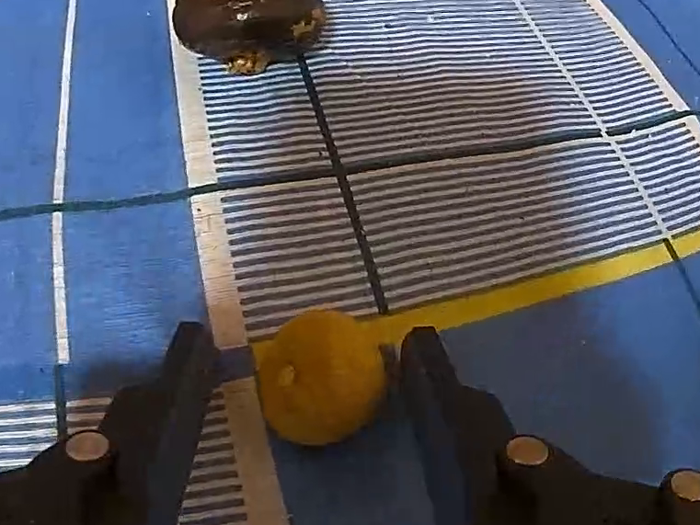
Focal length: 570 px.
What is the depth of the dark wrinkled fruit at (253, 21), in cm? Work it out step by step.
Real span ≈ 4.3 cm
Edge pixels: (173, 12), (321, 30)
Apparent span = sqrt((321 - 173)^2 + (30 - 12)^2) = 149 px
Distance from the camera = focal length * real span / apparent span = 570 * 4.3 / 149 = 16.4 cm
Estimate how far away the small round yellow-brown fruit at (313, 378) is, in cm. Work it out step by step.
Real span ≈ 2.6 cm
Edge pixels: (259, 392), (383, 361)
Apparent span = sqrt((383 - 259)^2 + (392 - 361)^2) = 128 px
Distance from the camera = focal length * real span / apparent span = 570 * 2.6 / 128 = 11.6 cm
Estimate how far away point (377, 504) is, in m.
0.103
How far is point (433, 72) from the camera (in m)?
0.181
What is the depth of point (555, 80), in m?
0.184
